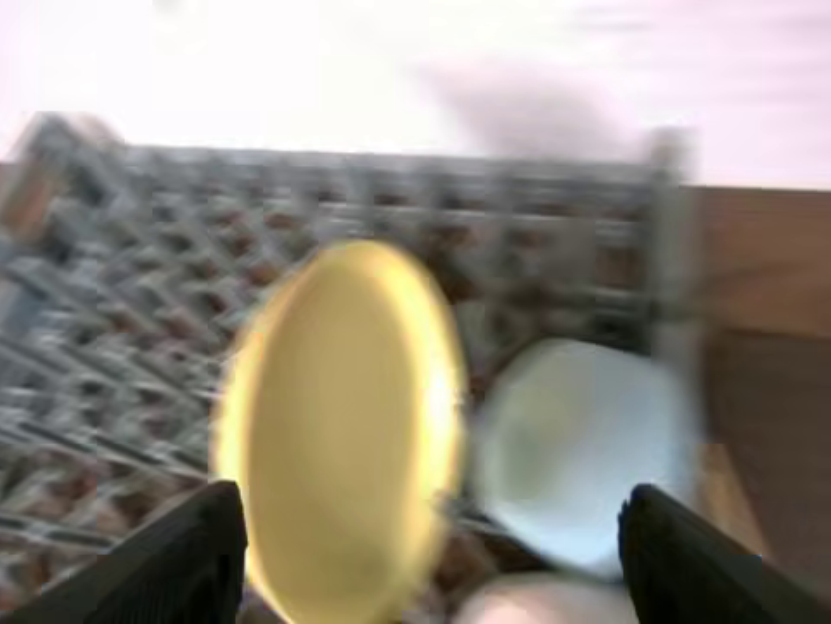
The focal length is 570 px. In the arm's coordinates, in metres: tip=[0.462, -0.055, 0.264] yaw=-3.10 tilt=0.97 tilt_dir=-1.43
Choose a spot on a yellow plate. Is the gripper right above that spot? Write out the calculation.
Yellow plate: at (338, 441)
Where the gripper would land: (490, 584)
Gap right in the picture ≈ -0.067 m
Gap up in the picture ≈ 0.059 m
Picture right, in the arm's axes = (cos(yaw), sin(yaw)) = (cos(-3.10), sin(-3.10)) = (-0.999, -0.042)
Picture up, in the arm's axes = (-sin(yaw), cos(yaw)) = (0.042, -0.999)
Move = gap right × picture right + gap up × picture up = -0.067 × (-0.999, -0.042) + 0.059 × (0.042, -0.999) = (0.069, -0.056) m
Target = tip + move = (0.462, -0.055) + (0.069, -0.056) = (0.531, -0.111) m
Distance to move = √(0.069² + (-0.056)²) = 0.089 m
Lined up (within 0.02 m)? 0.089 ≥ 0.02, so no
